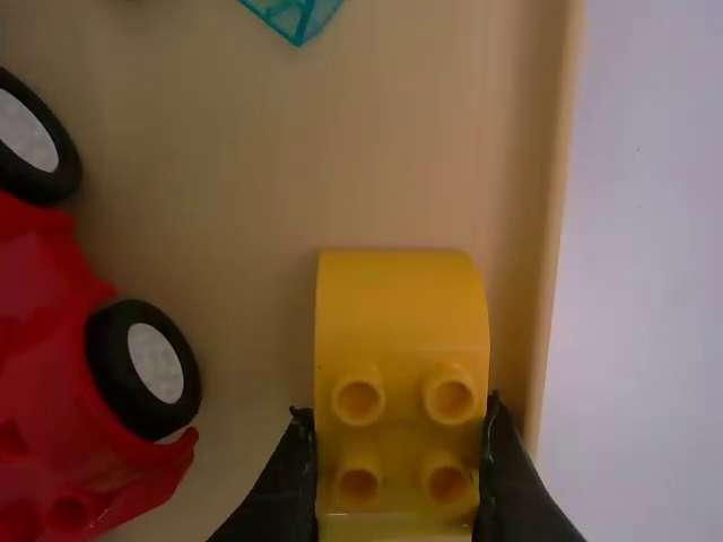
Prompt: What is the Euclidean distance between the spot at pixel (499, 468) and the yellow block @ (401, 328), in meters? Leave out the unit.
Response: 0.027

Prompt: depth from camera for the spot at pixel (543, 490)
In meters, please. Leave out the unit.
Response: 0.062

Prompt: what is distance of the yellow block @ (401, 328) to the camera
In meters, please. Leave out the unit.
Response: 0.077

Prompt: Of the spot at pixel (690, 340) and the spot at pixel (499, 468), which lies nearer to the camera?
Response: spot at pixel (499, 468)

Prompt: what is distance of the spot at pixel (179, 59) to the camera
In meters, please. Leave out the unit.
Response: 0.091

